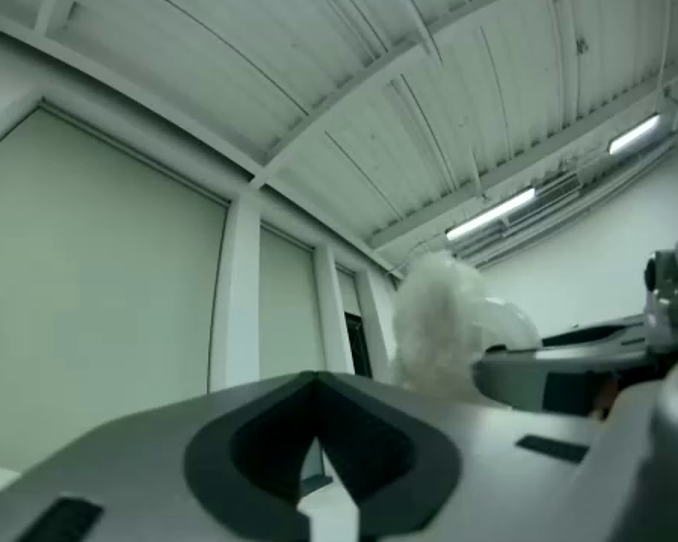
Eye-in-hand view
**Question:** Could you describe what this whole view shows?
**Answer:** The camera looks up past a grey and black gripper toward a white ceiling with exposed beams. Tall pale panels line the wall on the left, and on the right another grey mechanical arm or gripper is next to a whitish, translucent, crumpled-looking item.

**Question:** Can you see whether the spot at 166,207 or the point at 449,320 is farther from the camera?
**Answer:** spot at 166,207

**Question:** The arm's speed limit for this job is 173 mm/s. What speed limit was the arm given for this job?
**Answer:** 173 mm/s

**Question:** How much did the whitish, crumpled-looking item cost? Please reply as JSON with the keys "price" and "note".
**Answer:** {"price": null, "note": "The photo can't show what it cost."}

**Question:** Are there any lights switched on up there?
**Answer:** Yes, long light fixtures are glowing near the ceiling.

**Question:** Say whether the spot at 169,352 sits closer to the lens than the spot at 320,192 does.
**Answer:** yes

